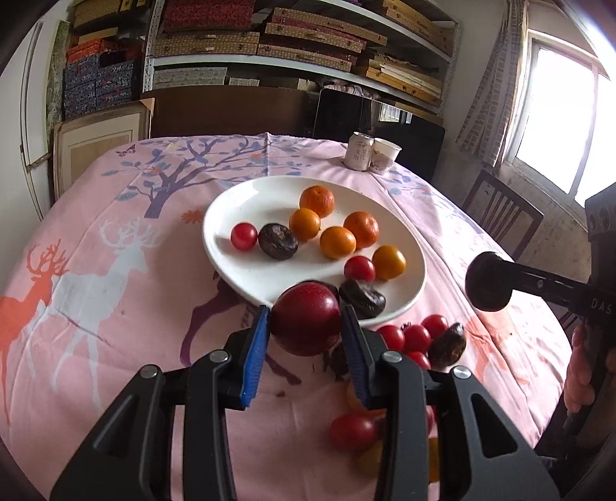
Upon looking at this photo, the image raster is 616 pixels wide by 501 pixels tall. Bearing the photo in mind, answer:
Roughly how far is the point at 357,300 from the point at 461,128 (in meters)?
1.734

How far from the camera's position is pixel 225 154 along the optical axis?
0.494 m

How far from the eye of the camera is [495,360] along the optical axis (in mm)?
187

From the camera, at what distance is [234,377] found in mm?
71

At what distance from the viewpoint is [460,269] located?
31.8 cm

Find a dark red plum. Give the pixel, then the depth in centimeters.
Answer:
[306,324], 11.2 centimeters

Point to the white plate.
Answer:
(239, 278)

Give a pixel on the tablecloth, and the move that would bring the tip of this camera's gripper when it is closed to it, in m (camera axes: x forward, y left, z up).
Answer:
(116, 308), offset (0.032, 0.173, -0.016)

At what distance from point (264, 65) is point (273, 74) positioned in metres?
0.081

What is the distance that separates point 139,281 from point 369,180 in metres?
0.494

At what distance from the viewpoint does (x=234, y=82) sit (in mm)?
969

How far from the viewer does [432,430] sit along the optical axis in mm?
126

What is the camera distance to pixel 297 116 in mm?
1123

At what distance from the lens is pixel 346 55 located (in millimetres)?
1020

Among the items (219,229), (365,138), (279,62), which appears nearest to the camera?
(219,229)

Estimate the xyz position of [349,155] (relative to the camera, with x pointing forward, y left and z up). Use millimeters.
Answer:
(550, -110, 245)

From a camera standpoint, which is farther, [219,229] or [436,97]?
[436,97]

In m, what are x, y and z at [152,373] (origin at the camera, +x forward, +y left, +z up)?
(0.064, 0.055, -0.043)

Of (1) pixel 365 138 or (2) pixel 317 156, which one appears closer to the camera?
(1) pixel 365 138

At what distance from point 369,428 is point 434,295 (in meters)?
0.196
